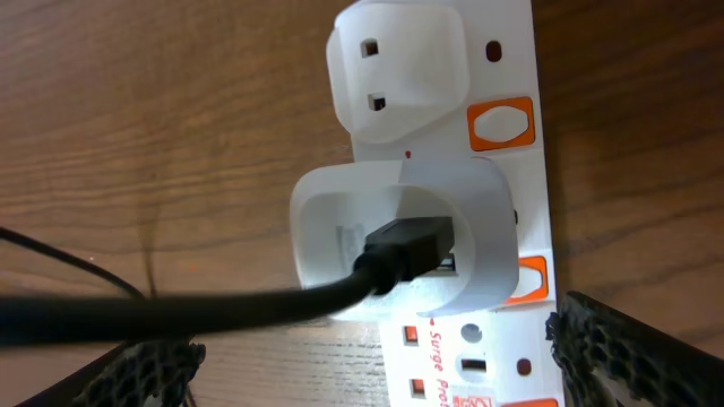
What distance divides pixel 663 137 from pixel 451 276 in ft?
0.309

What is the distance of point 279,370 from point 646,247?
178mm

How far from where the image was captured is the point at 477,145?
0.398 ft

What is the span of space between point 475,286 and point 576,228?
2.64 inches

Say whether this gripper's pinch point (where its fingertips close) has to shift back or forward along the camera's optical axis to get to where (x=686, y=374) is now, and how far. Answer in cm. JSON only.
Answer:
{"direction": "back", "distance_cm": 3.7}

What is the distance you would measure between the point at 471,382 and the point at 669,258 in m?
0.084

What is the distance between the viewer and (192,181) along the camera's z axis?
19.8cm

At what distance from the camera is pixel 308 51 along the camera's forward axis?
0.164m

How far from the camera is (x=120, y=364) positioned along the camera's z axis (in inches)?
2.68

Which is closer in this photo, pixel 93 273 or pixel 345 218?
pixel 345 218

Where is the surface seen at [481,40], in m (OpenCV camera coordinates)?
(0.039, -0.051, 0.115)

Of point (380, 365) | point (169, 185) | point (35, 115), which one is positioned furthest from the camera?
point (35, 115)

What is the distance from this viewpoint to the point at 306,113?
0.554ft

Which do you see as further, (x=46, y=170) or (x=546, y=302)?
(x=46, y=170)

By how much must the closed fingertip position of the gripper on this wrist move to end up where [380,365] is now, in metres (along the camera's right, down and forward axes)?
(0.011, 0.044, 0.082)

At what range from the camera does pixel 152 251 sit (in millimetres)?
218

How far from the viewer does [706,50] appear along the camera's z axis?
0.118 m

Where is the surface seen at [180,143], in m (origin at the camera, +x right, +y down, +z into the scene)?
(-0.096, -0.032, 0.197)

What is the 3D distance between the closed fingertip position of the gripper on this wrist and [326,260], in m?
0.026

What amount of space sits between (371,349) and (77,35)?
0.241 meters

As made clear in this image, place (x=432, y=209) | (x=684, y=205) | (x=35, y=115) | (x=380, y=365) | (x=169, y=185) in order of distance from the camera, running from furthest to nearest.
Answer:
(x=35, y=115) > (x=169, y=185) > (x=380, y=365) > (x=684, y=205) > (x=432, y=209)

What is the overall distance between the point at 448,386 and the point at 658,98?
0.418ft

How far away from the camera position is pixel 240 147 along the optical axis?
18.4 cm

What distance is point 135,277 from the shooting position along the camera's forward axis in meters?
0.226

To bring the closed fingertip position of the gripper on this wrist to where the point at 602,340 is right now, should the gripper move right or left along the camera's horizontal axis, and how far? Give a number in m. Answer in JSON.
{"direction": "right", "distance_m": 0.050}

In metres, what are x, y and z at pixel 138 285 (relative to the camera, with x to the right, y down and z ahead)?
(-0.137, 0.052, 0.226)

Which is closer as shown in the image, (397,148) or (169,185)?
(397,148)
